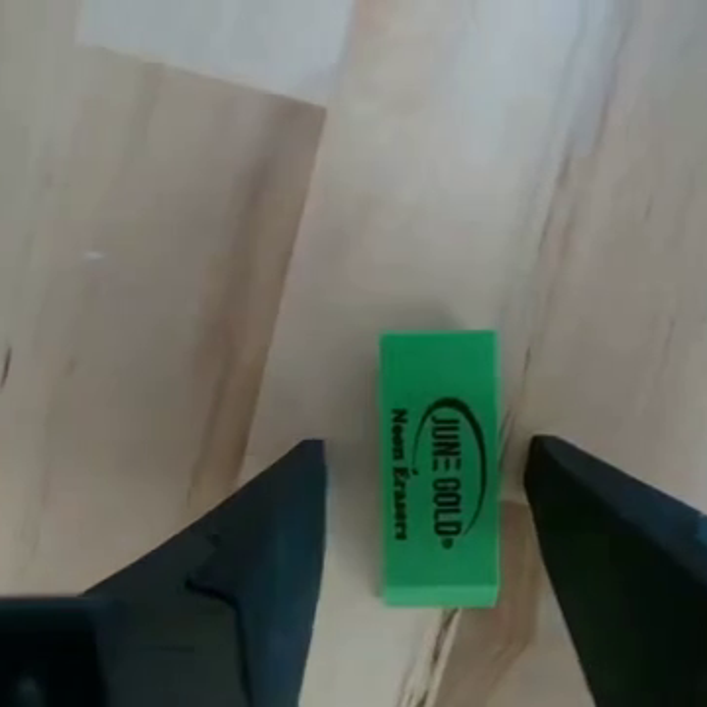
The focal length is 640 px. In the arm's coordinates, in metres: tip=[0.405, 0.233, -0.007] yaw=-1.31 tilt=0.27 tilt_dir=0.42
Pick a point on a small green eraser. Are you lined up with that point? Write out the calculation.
Small green eraser: pixel (438, 466)
Spot straight below the gripper: (436, 465)
Offset right in the image ≈ 0.000 m
Offset up in the image ≈ 0.003 m
Image right, in the arm's axes = (cos(yaw), sin(yaw)) = (cos(-1.31), sin(-1.31)) = (0.258, -0.966)
Image up, in the arm's axes = (-sin(yaw), cos(yaw)) = (0.966, 0.258)
Move = offset right · image right + offset up · image up = 0.000 · (0.258, -0.966) + 0.003 · (0.966, 0.258) = (0.003, 0.001) m
Target = tip + move = (0.405, 0.233) + (0.003, 0.001) = (0.408, 0.234) m
Distance to move = √(0.003² + 0.001²) = 0.003 m
Lined up (within 0.02 m)? 0.003 < 0.02, so yes
